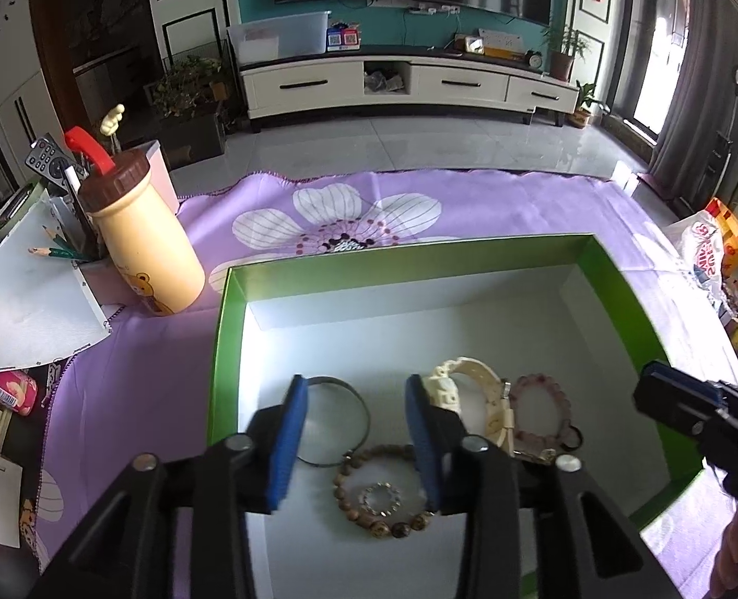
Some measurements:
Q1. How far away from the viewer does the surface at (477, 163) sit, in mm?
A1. 1292 mm.

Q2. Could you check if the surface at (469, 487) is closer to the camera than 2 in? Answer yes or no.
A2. No.

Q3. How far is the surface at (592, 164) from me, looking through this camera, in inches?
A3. 56.6 in.

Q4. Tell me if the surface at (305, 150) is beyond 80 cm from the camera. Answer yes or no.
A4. Yes.

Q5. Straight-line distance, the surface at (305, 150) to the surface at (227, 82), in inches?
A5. 24.9 in.

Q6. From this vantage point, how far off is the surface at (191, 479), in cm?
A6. 6.3 cm.

